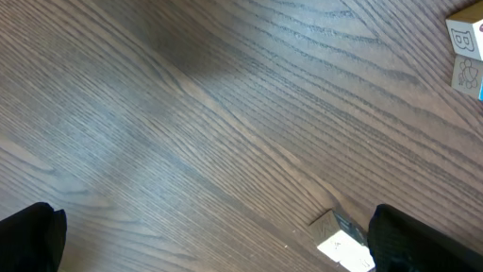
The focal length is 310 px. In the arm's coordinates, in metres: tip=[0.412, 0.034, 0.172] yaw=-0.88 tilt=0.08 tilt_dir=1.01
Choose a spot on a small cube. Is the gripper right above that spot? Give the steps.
Small cube: pixel (477, 24)
Spot straight below the gripper: (209, 74)
Error right in the image ≈ 0.181 m
Error up in the image ≈ 0.048 m
Image right, in the arm's axes = (cos(yaw), sin(yaw)) = (cos(-0.88), sin(-0.88)) = (0.637, -0.771)
Image up, in the arm's axes = (-sin(yaw), cos(yaw)) = (0.771, 0.637)
Move = error right · image right + error up · image up = 0.181 · (0.637, -0.771) + 0.048 · (0.771, 0.637) = (0.152, -0.109) m
Goal = tip + move = (0.412, 0.034) + (0.152, -0.109) = (0.564, -0.075) m
Length of the move = √(0.152² + (-0.109)²) = 0.187 m
Lined up (within 0.02 m)? 0.187 ≥ 0.02, so no
